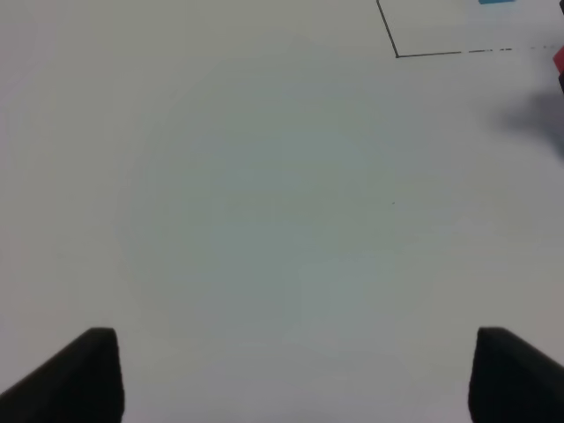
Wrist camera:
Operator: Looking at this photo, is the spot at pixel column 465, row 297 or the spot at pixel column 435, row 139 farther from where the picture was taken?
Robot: The spot at pixel column 435, row 139.
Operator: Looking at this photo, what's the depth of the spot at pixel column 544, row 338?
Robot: 34.6 centimeters.
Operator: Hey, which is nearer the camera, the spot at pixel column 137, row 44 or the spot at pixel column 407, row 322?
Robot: The spot at pixel column 407, row 322.
